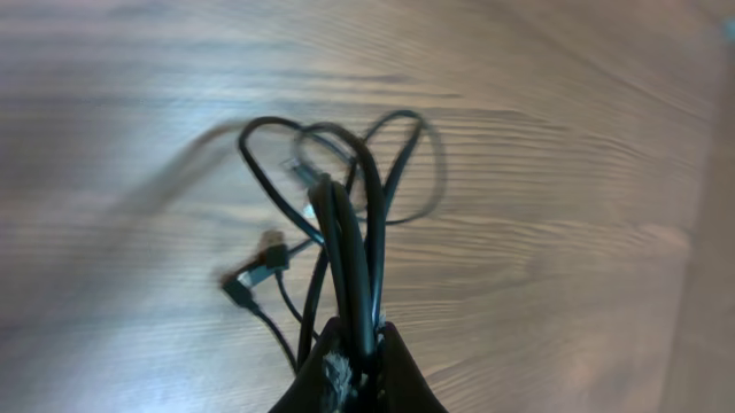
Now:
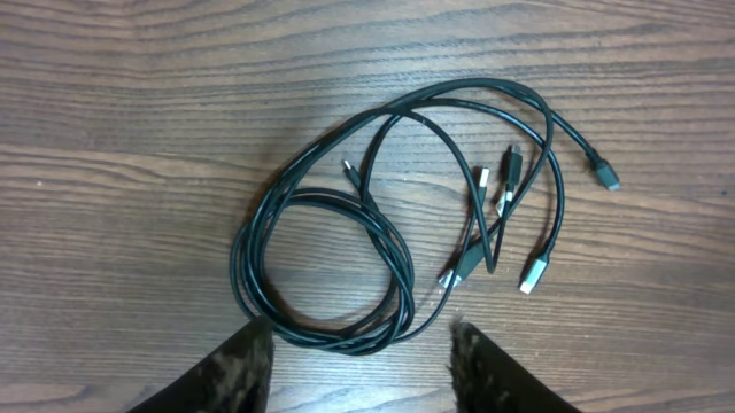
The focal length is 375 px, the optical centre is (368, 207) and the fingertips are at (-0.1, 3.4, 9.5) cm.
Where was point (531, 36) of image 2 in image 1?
[295, 74]
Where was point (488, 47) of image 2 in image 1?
[256, 81]
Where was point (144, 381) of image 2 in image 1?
out of view
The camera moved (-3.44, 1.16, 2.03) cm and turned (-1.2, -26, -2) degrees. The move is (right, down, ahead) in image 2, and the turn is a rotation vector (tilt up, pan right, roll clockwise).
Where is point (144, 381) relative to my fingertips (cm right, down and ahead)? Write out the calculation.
In image 1: out of view, so can't triangulate
Estimated depth ≈ 26.2 cm
Right of the camera ≈ -15.9 cm
Down from the camera ≈ 12.4 cm
From the fingertips = (right, down, depth) − fingertips = (-15.9, 12.4, 26.2) − (-0.1, 3.4, 9.5) = (-15.8, 9.0, 16.7) cm
Between the fingers? no
